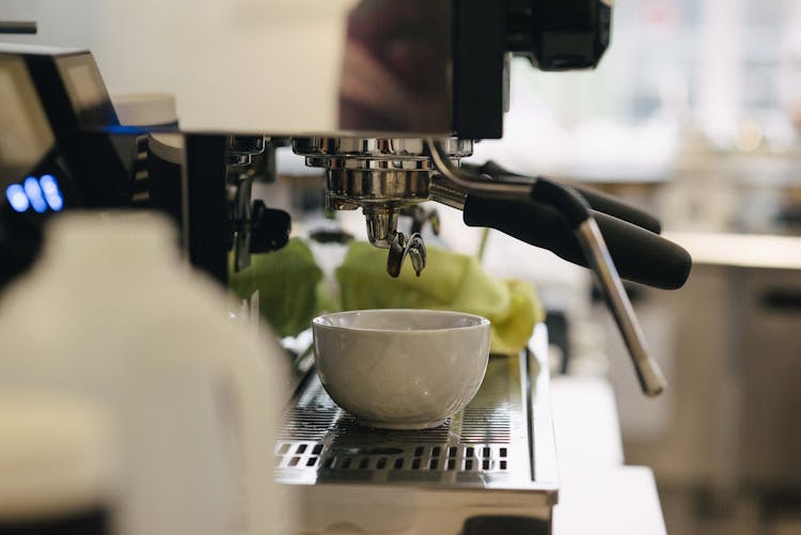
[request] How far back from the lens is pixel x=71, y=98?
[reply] Pixel x=71, y=98 is at a depth of 85.1 cm.
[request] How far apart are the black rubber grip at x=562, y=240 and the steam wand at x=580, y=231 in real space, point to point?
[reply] The distance separating the black rubber grip at x=562, y=240 and the steam wand at x=580, y=231 is roughly 6.5 cm.
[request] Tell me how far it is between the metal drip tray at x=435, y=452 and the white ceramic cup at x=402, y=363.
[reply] Going straight from the metal drip tray at x=435, y=452 to the white ceramic cup at x=402, y=363 covers 5.8 cm.
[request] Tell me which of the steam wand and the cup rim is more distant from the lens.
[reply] Checking the steam wand against the cup rim, the farther from the camera turns out to be the cup rim.
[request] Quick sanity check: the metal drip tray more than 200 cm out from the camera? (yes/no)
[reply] No.
